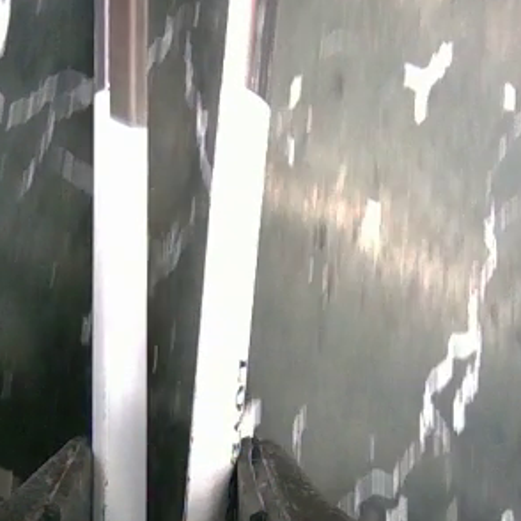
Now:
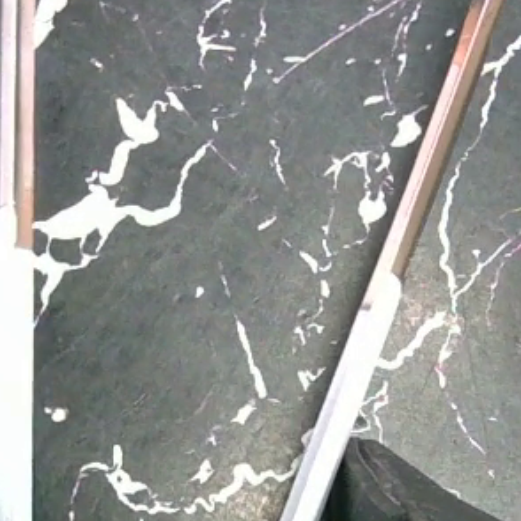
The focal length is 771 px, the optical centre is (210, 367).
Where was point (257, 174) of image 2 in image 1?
out of view
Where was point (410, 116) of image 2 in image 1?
out of view
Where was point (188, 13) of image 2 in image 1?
out of view
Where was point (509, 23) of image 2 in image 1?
out of view
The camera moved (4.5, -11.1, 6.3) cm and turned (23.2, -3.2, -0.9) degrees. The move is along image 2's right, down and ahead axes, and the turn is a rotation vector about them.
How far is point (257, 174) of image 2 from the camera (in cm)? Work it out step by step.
Same point in image 1: out of view, so can't triangulate
Depth ≈ 17.3 cm
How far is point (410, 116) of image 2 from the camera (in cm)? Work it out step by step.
Same point in image 1: out of view, so can't triangulate
Depth ≈ 17.8 cm
